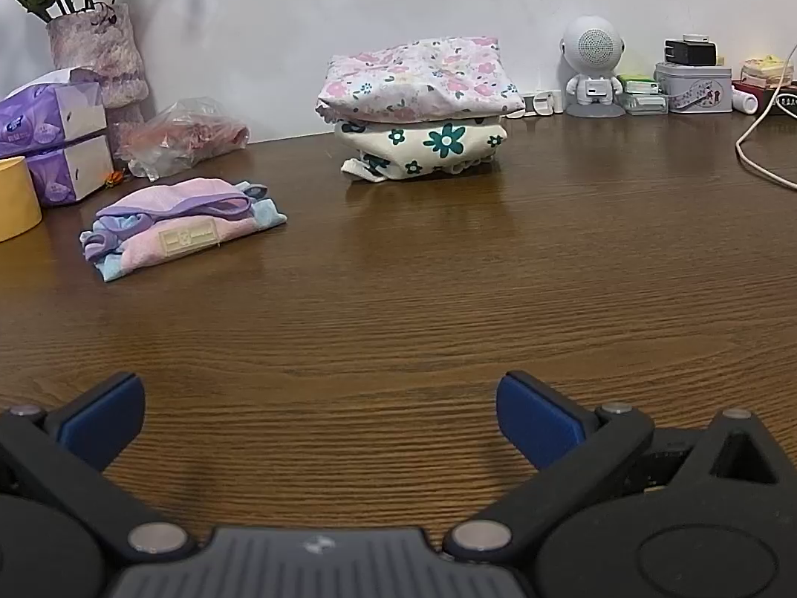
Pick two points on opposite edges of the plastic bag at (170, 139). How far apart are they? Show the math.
True size ≈ 14.2 cm
Endpoints: (128, 156), (229, 116)
Apparent size = √((229 − 128)² + (156 − 116)²) = 109 px
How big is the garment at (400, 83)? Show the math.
True size ≈ 15.9 cm
Endpoints: (321, 90), (506, 74)
Apparent size = √((506 − 321)² + (90 − 74)²) = 186 px
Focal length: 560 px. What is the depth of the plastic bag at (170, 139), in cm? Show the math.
Distance = focal length × true size ÷ apparent size = 560 × 14.2 ÷ 109 = 73.0 cm
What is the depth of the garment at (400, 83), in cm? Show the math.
Distance = focal length × true size ÷ apparent size = 560 × 15.9 ÷ 186 = 47.9 cm
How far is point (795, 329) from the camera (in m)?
0.193
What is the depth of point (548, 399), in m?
0.106
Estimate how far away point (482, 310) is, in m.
0.272
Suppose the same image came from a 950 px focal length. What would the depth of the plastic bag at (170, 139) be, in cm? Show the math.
Distance = focal length × true size ÷ apparent size = 950 × 14.2 ÷ 109 = 123.8 cm
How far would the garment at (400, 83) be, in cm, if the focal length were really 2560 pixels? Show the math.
Distance = focal length × true size ÷ apparent size = 2560 × 15.9 ÷ 186 = 218.8 cm
